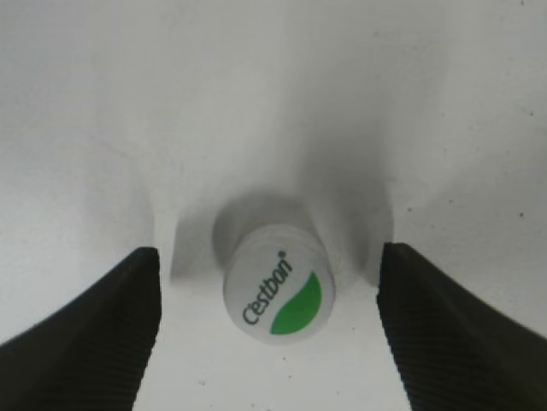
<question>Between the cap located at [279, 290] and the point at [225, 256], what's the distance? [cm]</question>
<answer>2.4cm</answer>
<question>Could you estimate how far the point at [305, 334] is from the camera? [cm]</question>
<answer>11.0cm</answer>
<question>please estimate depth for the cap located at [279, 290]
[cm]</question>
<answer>10.7cm</answer>
